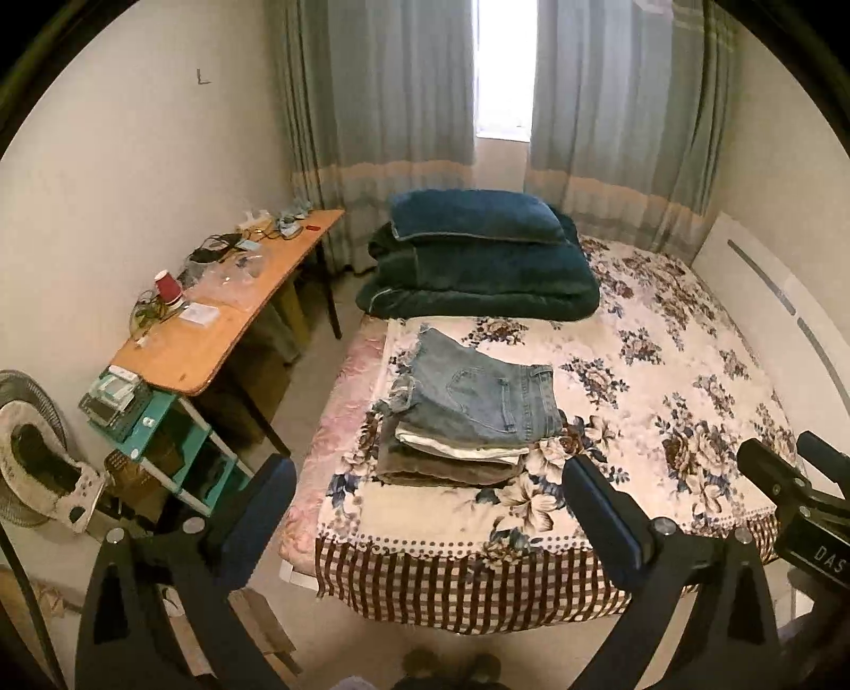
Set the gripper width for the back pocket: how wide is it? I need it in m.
0.136m
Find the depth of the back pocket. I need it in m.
Roughly 0.633m.
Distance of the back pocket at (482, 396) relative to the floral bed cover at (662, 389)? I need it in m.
Close to 0.779m.
